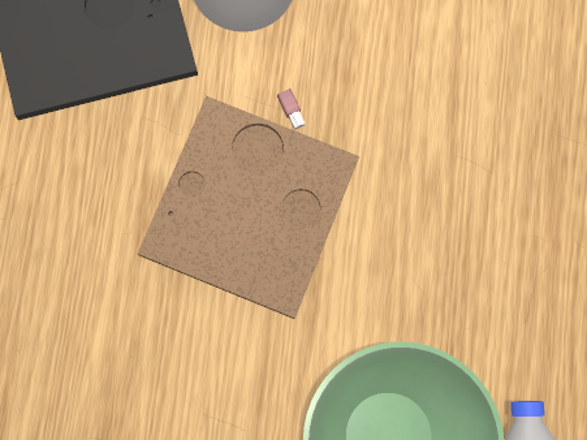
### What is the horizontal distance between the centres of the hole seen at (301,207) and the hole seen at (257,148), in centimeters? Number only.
7.6

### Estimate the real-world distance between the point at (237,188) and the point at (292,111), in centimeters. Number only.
9.9

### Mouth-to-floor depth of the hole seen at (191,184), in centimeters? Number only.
0.6

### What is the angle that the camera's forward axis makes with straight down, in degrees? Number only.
11

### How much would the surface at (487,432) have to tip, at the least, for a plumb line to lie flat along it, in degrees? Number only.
16

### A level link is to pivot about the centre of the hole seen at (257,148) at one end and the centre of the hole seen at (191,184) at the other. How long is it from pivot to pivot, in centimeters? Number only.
7.6

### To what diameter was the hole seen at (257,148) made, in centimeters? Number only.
5.3

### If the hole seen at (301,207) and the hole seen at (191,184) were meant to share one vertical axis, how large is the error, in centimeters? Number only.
11.3

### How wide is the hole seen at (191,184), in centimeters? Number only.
2.7

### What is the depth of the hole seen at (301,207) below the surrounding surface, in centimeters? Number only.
0.7

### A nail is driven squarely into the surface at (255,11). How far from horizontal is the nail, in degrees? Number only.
3

